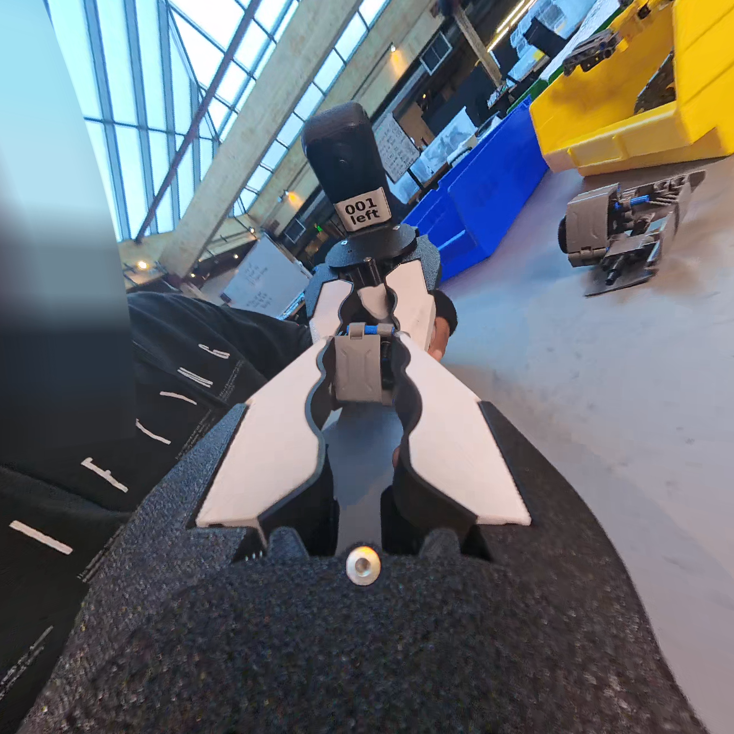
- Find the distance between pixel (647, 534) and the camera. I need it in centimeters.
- About 10.5 cm.
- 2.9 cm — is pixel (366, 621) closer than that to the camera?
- no
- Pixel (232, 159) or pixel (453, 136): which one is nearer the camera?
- Pixel (453, 136).
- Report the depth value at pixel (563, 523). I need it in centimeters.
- About 6.2 cm.
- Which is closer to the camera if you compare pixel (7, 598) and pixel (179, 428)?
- The nearer one is pixel (7, 598).
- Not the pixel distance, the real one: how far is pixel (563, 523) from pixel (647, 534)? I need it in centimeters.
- The distance is about 7.5 cm.
